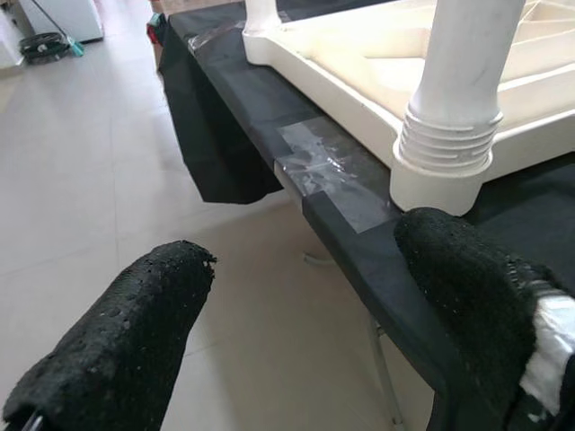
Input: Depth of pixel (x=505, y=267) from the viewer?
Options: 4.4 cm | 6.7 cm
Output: 6.7 cm
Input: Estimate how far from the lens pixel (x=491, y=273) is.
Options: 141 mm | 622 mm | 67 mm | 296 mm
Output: 67 mm
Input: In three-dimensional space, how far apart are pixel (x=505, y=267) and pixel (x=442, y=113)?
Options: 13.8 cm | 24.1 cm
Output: 13.8 cm
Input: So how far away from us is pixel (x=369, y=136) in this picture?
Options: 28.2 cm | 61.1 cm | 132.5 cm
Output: 28.2 cm
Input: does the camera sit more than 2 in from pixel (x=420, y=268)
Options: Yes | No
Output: Yes
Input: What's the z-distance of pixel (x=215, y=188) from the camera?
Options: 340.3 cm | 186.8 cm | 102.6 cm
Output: 102.6 cm
